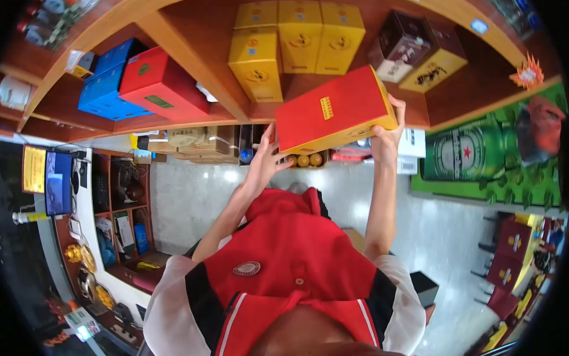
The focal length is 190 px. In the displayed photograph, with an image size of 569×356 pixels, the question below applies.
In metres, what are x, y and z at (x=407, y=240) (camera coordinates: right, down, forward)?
(1.115, 0.583, 1.434)

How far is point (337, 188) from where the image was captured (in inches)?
64.36

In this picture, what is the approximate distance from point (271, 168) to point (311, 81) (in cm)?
31.9

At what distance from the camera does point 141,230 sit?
1.486 meters

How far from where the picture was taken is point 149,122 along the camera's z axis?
1.960 ft

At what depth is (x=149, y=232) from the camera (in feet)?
5.095

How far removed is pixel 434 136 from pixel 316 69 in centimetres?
112.8

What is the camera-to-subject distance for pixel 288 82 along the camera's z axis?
54.8cm

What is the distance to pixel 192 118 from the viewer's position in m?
0.539

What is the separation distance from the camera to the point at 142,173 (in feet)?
4.867

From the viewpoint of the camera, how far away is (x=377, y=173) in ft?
1.312

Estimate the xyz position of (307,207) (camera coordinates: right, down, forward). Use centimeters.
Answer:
(7.0, 9.0, 58.6)

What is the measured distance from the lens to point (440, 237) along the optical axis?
1.498 metres

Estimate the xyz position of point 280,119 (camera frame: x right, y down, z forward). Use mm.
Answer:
(-8, -125, 400)
